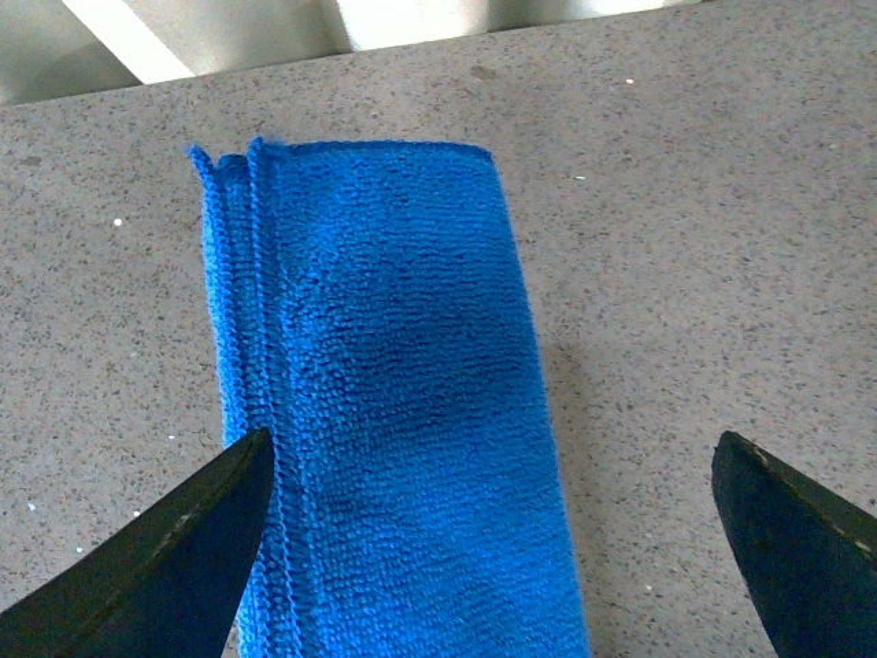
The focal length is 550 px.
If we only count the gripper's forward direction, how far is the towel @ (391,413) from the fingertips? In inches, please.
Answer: About 1.2 inches along the axis.
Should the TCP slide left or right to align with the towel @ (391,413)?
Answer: From what I can see, left.
